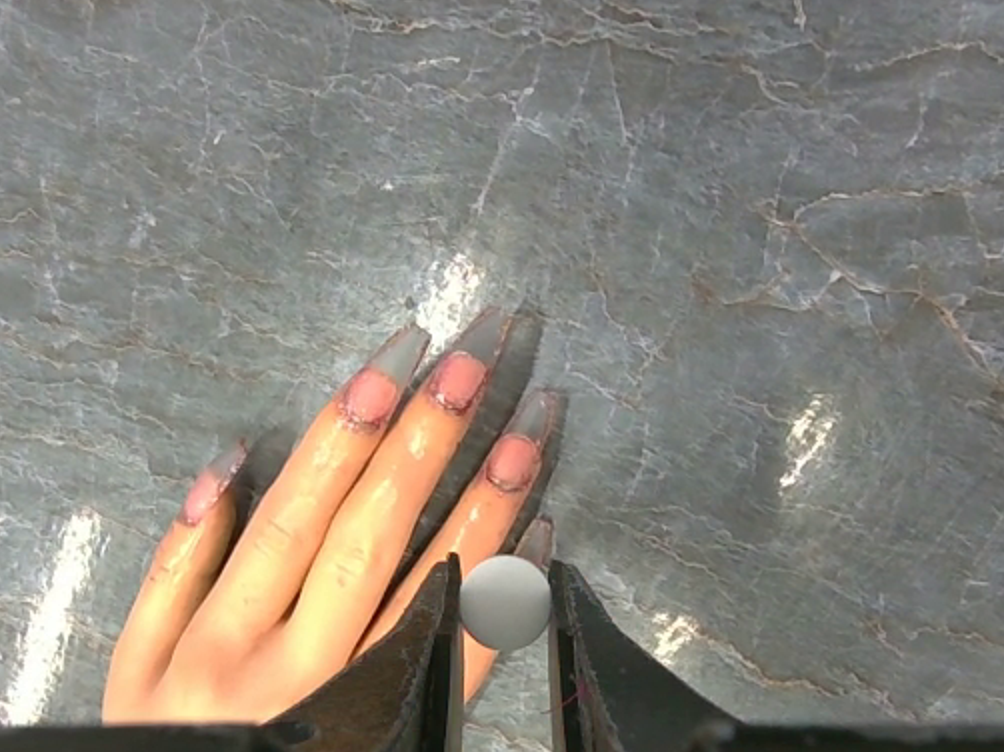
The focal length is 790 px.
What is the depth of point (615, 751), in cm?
6.5
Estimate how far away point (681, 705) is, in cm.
8.3
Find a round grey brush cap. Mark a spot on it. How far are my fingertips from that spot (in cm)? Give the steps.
Where the fingertips would meet: at (509, 583), depth ≈ 14.9 cm
Round grey brush cap: at (505, 591), depth ≈ 14.0 cm
Ahead = object depth - fingertip depth = 14.0 - 14.9 = -0.9 cm
Right of the fingertips ≈ -0.1 cm
Down from the fingertips ≈ 0.0 cm
Distance = √(ahead² + right² + down²) = √((-0.9)² + (-0.1)² + 0.0²) = 0.9 cm
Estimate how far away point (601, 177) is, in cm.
16.7
